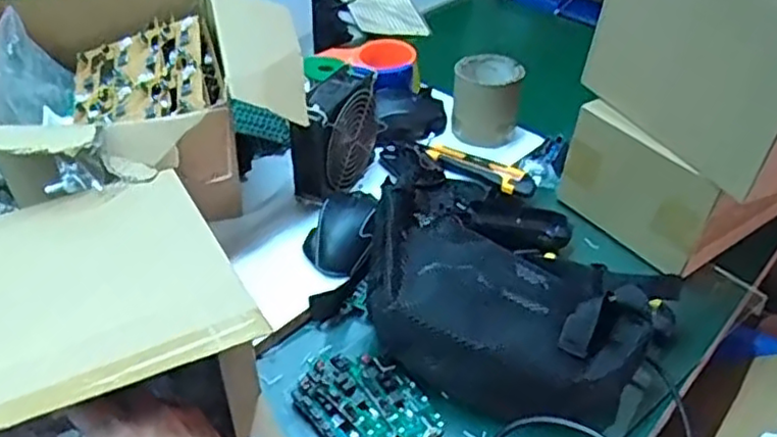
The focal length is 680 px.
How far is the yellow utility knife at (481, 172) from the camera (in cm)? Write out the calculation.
Edge pixels: (426, 153), (536, 187)
True size parallel to the image plane ≈ 13.5 cm
Size in pixels = √((536 - 426)² + (187 - 153)²) = 115 px
Distance = focal length · true size / size in pixels = 680 · 13.5 / 115 = 79.8 cm
